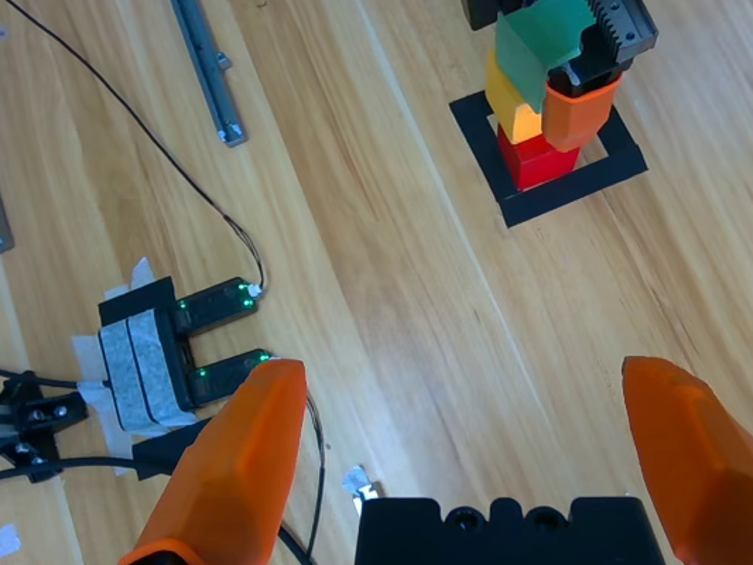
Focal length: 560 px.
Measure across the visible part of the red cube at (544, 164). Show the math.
Actual size ≈ 4.8 cm
Edge pixels: (503, 156), (572, 170)
Size in pixels = √((572 - 503)² + (170 - 156)²) = 70 px
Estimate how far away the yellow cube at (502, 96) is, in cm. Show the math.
Actual size ≈ 4.4 cm
Edge pixels: (486, 75), (532, 137)
Size in pixels = √((532 - 486)² + (137 - 75)²) = 77 px
Depth = focal length · actual size / size in pixels = 560 · 4.4 / 77 = 32.0 cm
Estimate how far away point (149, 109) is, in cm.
40.8
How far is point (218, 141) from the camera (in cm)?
39.9
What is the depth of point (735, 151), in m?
0.366
